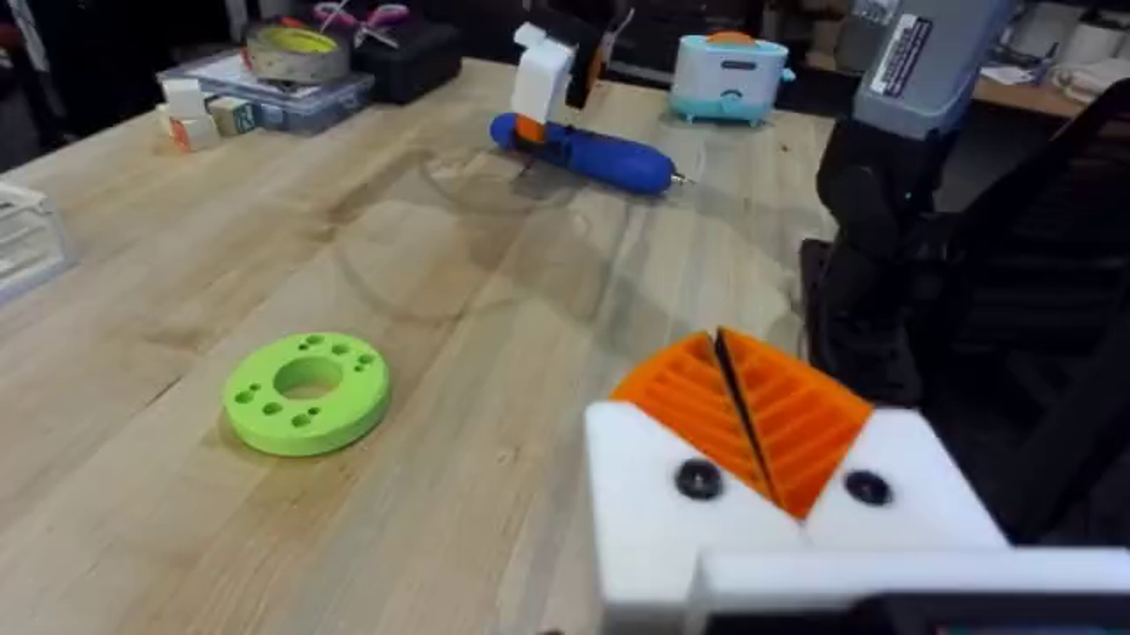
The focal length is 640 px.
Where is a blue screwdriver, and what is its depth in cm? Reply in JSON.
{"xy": [625, 164], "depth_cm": 62.0}
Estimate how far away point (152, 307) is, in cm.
43.5
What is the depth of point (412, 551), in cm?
30.9
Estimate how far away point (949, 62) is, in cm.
37.1
